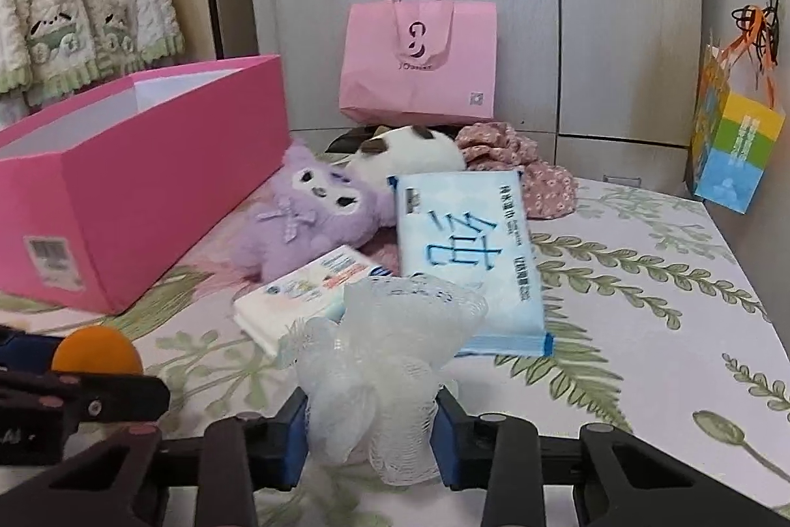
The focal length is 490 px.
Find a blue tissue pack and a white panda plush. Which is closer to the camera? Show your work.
Blue tissue pack: at (459, 222), depth ≈ 26.4 cm
White panda plush: at (398, 151), depth ≈ 32.1 cm
Compare the depths: 26.4 < 32.1
Answer: blue tissue pack
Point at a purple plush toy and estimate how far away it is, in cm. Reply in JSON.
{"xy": [322, 207], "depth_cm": 29.7}
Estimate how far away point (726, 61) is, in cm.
58.0
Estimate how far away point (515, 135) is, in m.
0.372
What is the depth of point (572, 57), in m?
0.921
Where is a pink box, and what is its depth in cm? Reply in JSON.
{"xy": [83, 201], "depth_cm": 23.5}
